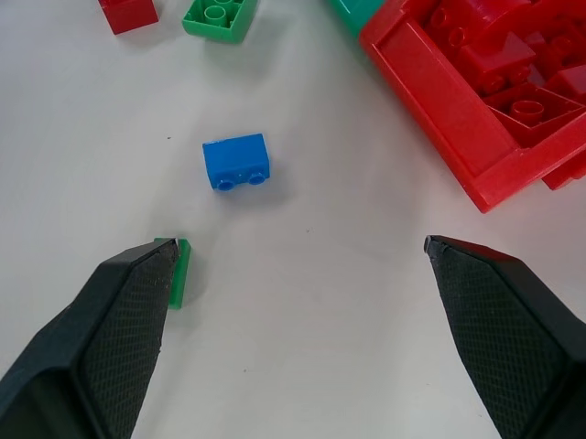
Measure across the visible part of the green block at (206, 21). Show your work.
Real size ≈ 4.2 cm
Opposite edges: (182, 21), (251, 21)
Apparent size = 251 - 182 = 69 px
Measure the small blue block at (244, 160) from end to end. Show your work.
Real size ≈ 3.0 cm
Opposite edges: (207, 168), (267, 156)
Apparent size = √((267 - 207)² + (168 - 156)²) = 61 px
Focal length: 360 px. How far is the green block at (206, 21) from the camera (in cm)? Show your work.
Depth = focal length · real size / apparent size = 360 · 4.2 / 69 = 21.9 cm
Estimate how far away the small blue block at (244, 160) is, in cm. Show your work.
Depth = focal length · real size / apparent size = 360 · 3.0 / 61 = 17.7 cm
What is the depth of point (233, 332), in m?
0.165
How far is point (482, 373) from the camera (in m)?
0.075
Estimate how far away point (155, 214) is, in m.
0.189
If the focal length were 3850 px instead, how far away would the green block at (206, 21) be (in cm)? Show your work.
Depth = focal length · real size / apparent size = 3850 · 4.2 / 69 = 234.3 cm
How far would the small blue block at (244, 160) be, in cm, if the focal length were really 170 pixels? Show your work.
Depth = focal length · real size / apparent size = 170 · 3.0 / 61 = 8.4 cm
